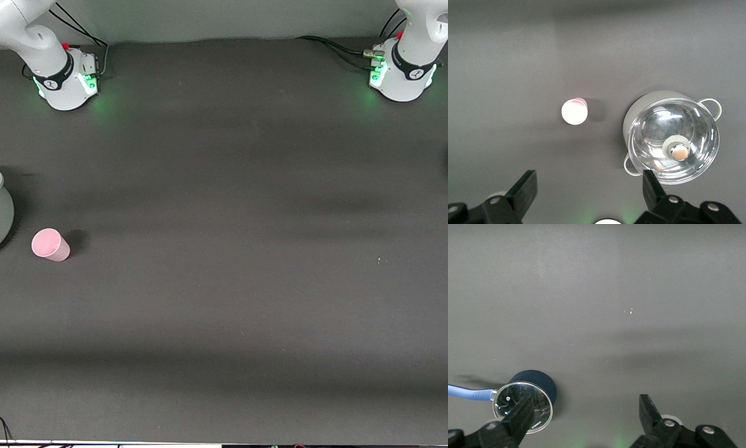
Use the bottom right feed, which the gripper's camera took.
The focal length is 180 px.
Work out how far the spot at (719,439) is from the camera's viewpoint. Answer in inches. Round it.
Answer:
4 in
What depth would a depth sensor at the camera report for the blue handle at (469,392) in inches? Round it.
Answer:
20 in
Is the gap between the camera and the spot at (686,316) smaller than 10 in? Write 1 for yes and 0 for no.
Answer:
0
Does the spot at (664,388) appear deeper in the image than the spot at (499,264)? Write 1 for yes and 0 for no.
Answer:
1
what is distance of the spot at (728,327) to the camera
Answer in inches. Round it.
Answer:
21 in
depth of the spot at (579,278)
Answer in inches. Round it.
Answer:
20 in
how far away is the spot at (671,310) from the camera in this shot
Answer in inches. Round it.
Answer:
21 in
